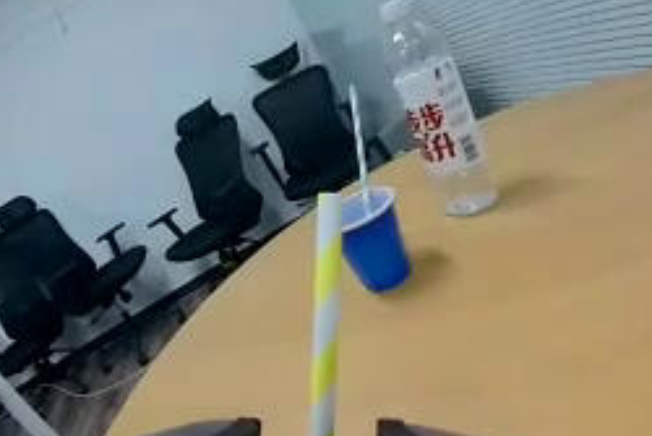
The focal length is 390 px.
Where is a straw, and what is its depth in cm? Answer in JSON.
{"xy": [329, 343], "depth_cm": 9.9}
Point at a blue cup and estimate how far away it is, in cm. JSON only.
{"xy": [376, 254], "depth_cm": 34.1}
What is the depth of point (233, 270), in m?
2.581
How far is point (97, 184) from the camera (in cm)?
245.5
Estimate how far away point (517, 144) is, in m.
0.507
